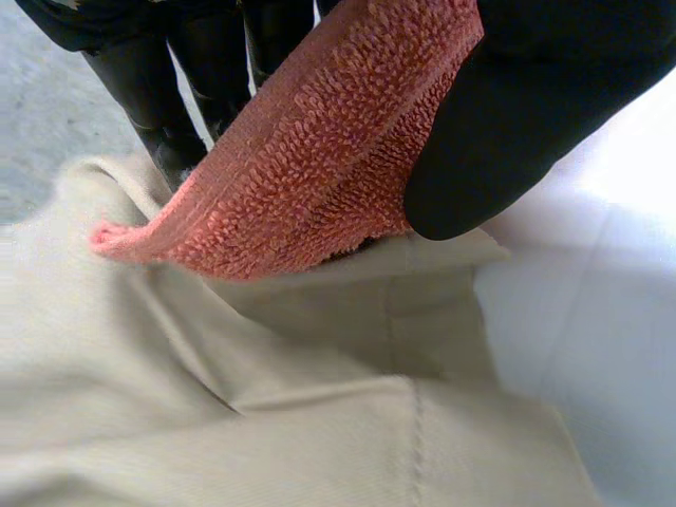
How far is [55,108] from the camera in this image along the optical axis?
0.50 metres

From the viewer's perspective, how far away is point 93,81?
51.5 cm

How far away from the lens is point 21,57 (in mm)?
479

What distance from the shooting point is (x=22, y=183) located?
491 mm

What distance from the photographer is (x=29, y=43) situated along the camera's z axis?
481 millimetres

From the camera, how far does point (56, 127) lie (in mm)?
501

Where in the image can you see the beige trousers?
(265,401)

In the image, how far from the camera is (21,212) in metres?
0.49

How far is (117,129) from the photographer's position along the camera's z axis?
1.749 feet
